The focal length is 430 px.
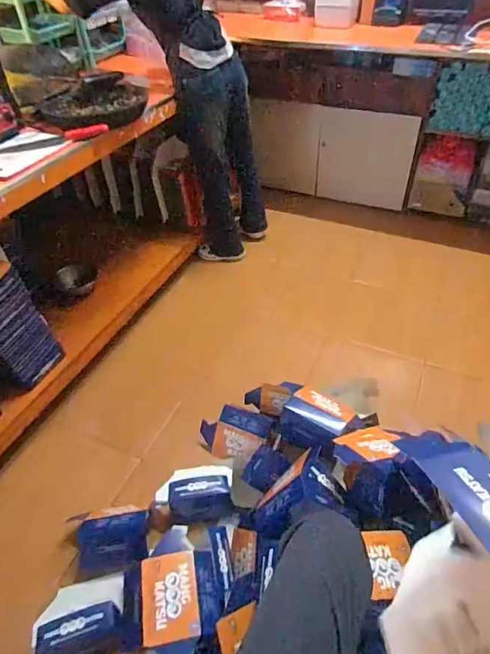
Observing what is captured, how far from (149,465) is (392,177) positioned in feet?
6.43

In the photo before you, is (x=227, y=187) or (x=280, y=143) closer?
(x=227, y=187)

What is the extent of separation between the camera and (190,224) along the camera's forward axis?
2088 mm

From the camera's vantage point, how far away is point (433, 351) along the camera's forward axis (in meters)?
1.78

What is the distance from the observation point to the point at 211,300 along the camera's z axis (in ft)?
6.28

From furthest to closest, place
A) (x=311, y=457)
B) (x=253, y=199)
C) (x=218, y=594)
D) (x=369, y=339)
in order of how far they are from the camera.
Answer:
(x=253, y=199)
(x=369, y=339)
(x=311, y=457)
(x=218, y=594)

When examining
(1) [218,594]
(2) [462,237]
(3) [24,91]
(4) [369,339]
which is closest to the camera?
(1) [218,594]

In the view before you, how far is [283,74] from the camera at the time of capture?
86.31 inches

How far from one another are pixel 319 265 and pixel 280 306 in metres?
0.32

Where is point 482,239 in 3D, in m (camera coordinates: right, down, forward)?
(1.327, -0.490, 2.336)

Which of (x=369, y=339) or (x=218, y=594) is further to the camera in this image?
(x=369, y=339)

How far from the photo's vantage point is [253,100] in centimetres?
226.7

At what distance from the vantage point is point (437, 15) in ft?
6.63

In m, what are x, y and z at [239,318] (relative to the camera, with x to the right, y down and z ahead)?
(-0.023, -0.038, 1.909)

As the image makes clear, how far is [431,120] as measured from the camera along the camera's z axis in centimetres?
210.9

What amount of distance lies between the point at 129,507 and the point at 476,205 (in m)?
2.23

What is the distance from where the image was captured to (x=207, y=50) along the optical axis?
153.9 centimetres

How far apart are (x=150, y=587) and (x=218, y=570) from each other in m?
0.17

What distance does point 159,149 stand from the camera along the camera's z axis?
1.89m

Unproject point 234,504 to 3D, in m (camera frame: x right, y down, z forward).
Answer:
(-0.029, 0.507, 1.236)

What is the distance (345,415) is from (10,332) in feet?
3.55

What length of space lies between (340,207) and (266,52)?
0.94 metres

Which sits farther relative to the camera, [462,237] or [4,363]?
[462,237]
